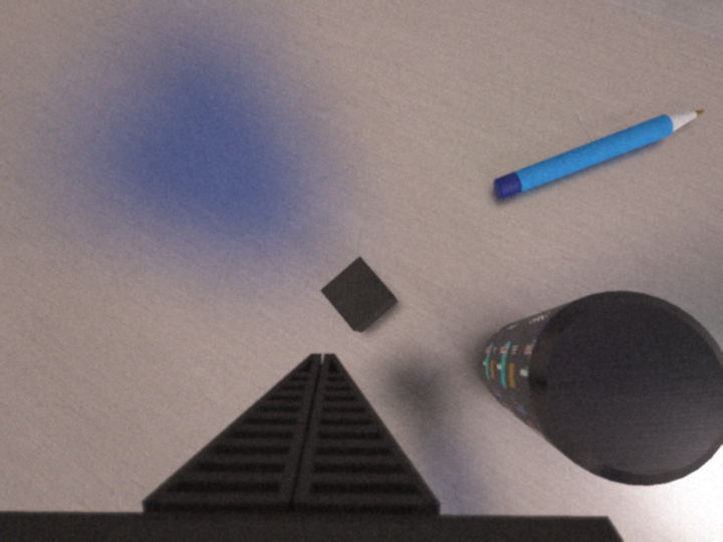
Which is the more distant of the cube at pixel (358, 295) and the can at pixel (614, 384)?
the cube
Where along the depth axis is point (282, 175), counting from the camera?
about 294 mm
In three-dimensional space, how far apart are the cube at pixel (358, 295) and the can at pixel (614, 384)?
about 142 mm
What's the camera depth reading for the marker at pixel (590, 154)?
about 250 mm
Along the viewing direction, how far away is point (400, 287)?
about 267 mm
